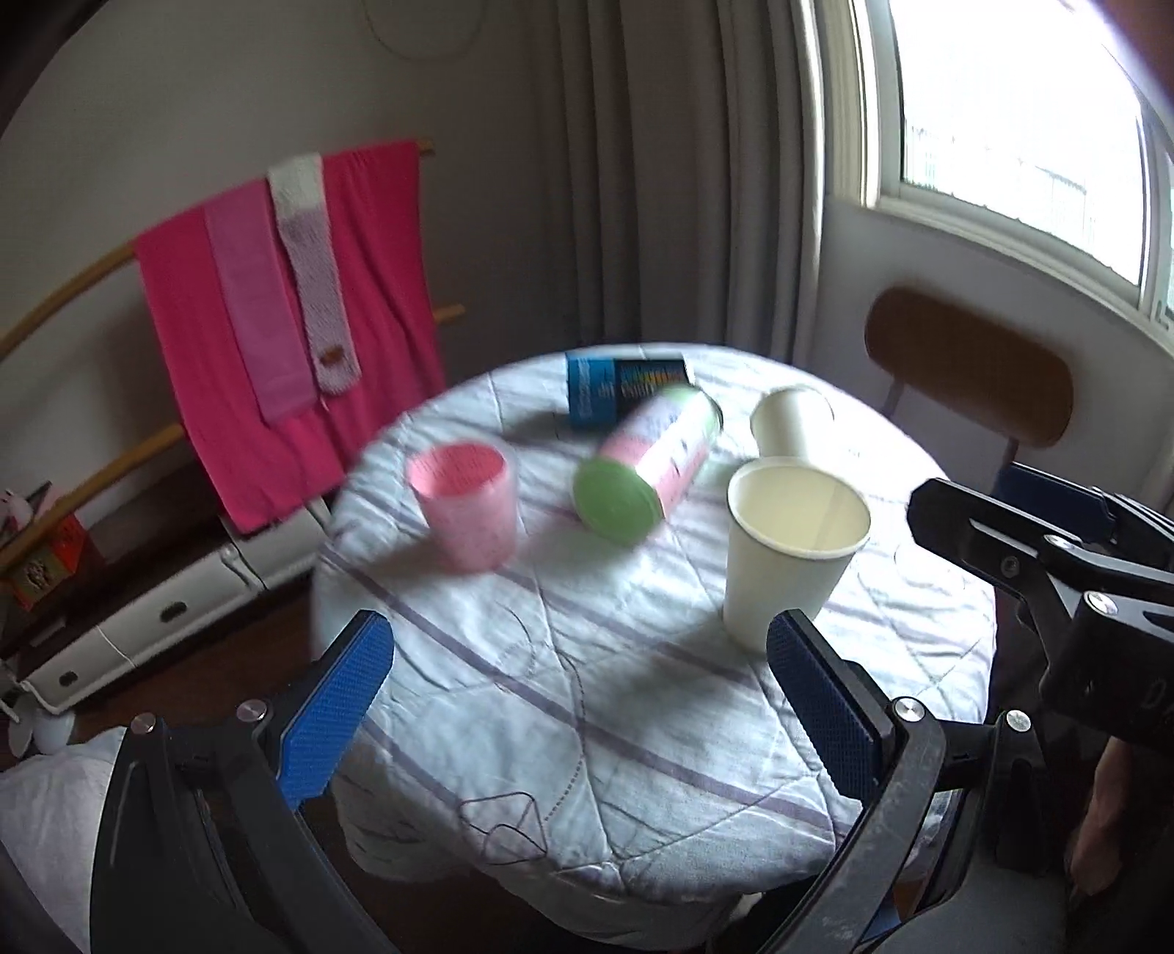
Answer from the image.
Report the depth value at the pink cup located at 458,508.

25.2 cm

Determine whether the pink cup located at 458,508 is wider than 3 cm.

Yes

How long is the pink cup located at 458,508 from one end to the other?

8.7 cm

